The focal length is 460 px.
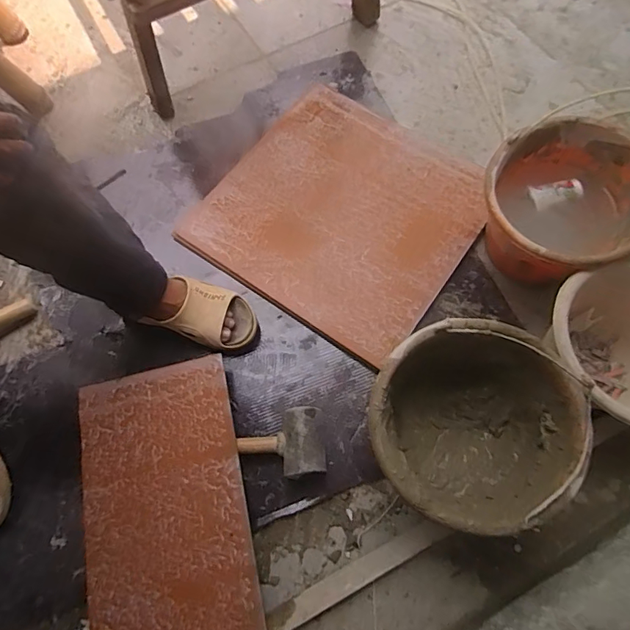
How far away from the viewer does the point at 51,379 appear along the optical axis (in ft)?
2.676

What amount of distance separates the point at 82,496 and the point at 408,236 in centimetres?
72.9

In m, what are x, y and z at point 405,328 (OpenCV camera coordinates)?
(0.164, 0.025, 0.825)

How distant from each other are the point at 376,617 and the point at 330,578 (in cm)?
8.6

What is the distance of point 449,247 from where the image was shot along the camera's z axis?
34.84 inches

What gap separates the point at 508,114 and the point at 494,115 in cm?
3.0

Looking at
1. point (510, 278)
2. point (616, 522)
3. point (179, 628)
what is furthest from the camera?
point (510, 278)

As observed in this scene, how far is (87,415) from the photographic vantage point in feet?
2.482

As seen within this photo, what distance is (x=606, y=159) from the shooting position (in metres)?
0.802

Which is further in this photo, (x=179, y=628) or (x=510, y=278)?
(x=510, y=278)

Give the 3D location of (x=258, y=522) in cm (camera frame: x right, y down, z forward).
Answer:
(-8.9, 32.9, 72.4)

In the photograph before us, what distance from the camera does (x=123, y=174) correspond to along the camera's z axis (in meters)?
0.974

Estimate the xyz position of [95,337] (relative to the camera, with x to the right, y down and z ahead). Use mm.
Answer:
(-404, 41, 841)

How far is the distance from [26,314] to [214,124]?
1.847 ft

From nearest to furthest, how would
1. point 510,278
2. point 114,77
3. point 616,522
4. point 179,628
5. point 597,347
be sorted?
point 179,628
point 616,522
point 597,347
point 510,278
point 114,77

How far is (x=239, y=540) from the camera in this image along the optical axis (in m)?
0.674

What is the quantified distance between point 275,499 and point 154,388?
0.270 m

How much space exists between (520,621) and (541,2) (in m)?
1.376

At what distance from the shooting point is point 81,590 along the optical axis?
0.694 meters

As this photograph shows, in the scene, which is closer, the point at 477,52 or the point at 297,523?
the point at 297,523

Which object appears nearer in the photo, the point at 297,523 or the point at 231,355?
the point at 297,523

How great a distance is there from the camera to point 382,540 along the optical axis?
2.336ft

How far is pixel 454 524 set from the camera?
0.547 metres
